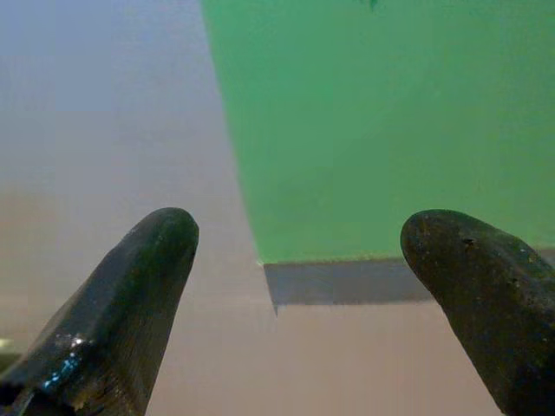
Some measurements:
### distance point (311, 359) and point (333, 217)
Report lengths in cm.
15.8 cm

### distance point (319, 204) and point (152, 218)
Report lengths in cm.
16.0 cm

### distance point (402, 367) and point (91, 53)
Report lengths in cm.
34.1 cm

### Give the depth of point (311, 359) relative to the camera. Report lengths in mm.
322 mm

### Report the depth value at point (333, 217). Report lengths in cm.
23.8 cm

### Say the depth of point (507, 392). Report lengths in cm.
6.7 cm

